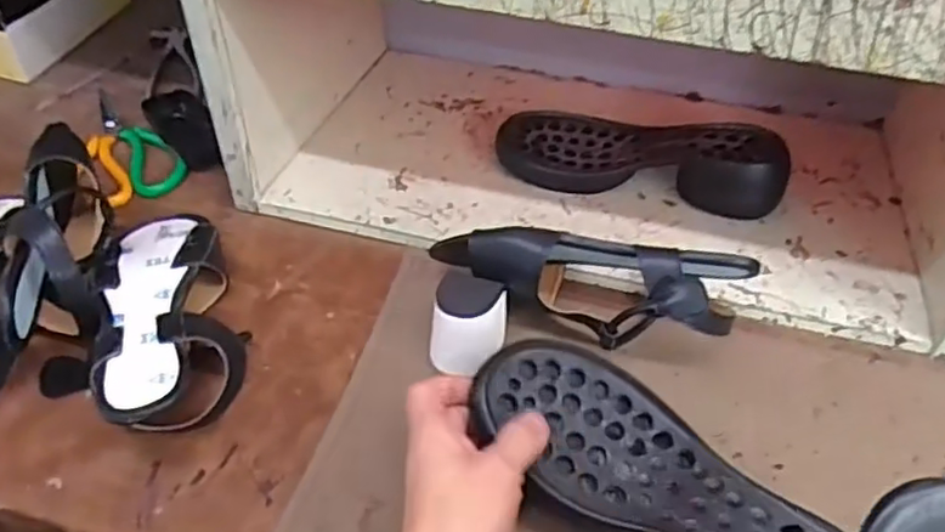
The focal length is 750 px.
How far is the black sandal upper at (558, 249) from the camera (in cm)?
53.9
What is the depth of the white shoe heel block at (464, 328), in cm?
53.8
